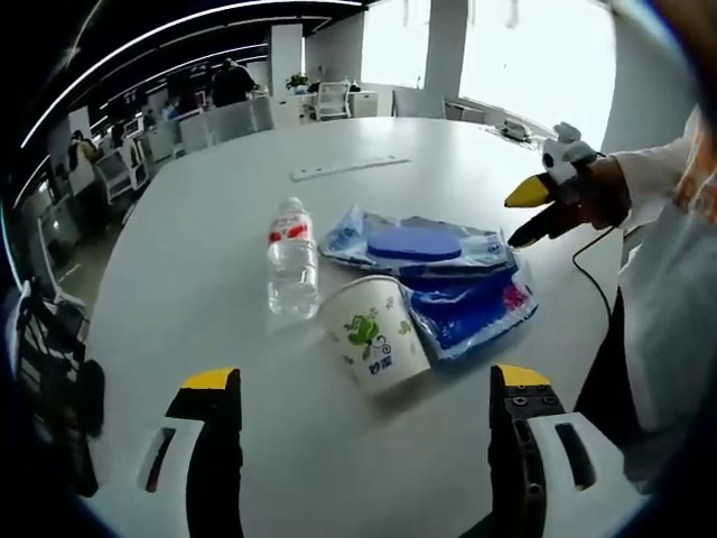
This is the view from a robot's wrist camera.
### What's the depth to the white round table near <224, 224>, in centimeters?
33.9 cm or so.

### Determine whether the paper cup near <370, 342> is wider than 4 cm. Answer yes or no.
yes

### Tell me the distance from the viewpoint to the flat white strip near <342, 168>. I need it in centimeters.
Roughly 49.5 cm.

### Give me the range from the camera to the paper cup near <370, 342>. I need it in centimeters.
The paper cup near <370, 342> sits about 15.8 cm away.

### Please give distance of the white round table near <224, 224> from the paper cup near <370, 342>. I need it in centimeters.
Just about 32.2 cm.

